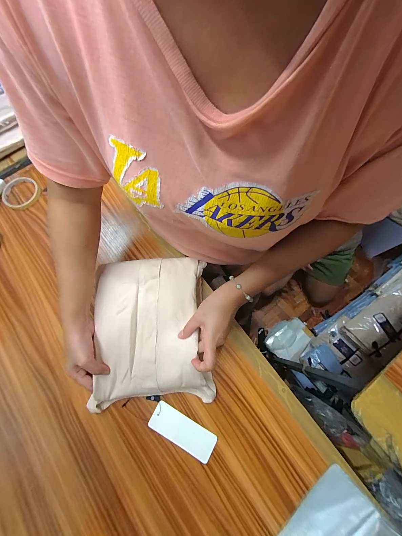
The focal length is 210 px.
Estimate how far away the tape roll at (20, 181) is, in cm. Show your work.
Opposite edges: (1, 193), (40, 193)
Physical size ≈ 9.6 cm
Size in the image = 40 - 1 = 39 px
Distance = focal length × physical size / size in the image = 210 × 9.6 / 39 = 51.7 cm
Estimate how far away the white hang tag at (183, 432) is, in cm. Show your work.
Opposite edges: (153, 412), (212, 451)
Physical size ≈ 12.6 cm
Size in the image = √((212 - 153)² + (451 - 412)²) = 71 px
Distance = focal length × physical size / size in the image = 210 × 12.6 / 71 = 37.3 cm
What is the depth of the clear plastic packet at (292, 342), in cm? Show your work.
Opposite edges: (299, 319), (277, 357)
Physical size ≈ 23.9 cm
Size in the image = √((299 - 277)² + (357 - 319)²) = 44 px
Distance = focal length × physical size / size in the image = 210 × 23.9 / 44 = 114.1 cm
